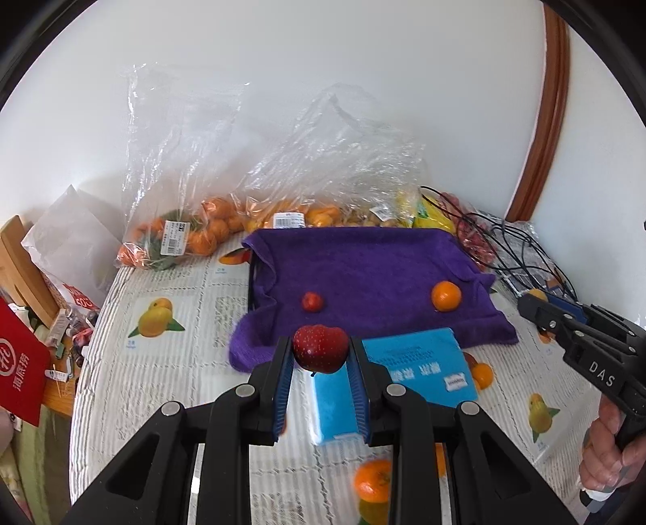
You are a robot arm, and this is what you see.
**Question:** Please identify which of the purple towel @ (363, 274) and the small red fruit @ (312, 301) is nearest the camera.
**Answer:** The small red fruit

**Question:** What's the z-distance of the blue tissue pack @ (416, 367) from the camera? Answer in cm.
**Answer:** Approximately 20 cm

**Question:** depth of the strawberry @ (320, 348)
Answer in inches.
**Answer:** Approximately 4 in

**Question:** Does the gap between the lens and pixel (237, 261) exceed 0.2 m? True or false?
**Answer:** True

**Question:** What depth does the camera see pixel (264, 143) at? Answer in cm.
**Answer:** Approximately 37 cm

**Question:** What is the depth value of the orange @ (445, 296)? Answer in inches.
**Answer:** Approximately 12 in

